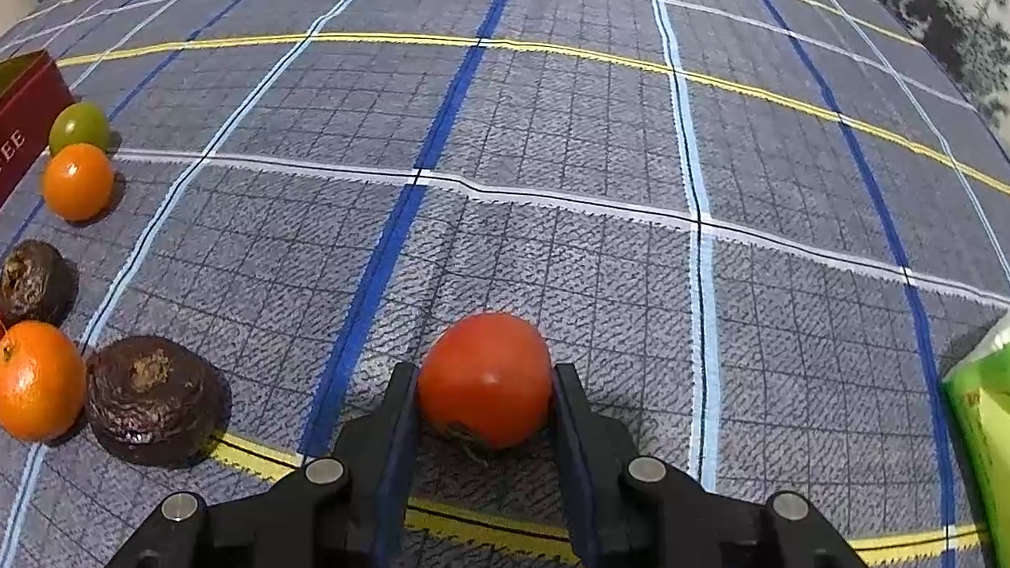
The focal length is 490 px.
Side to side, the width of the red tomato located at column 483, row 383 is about 0.029 m.
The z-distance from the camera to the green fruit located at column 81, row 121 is 0.175 m.
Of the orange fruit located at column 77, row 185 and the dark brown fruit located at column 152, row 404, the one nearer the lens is the dark brown fruit.
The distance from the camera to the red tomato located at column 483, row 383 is 0.101 m.
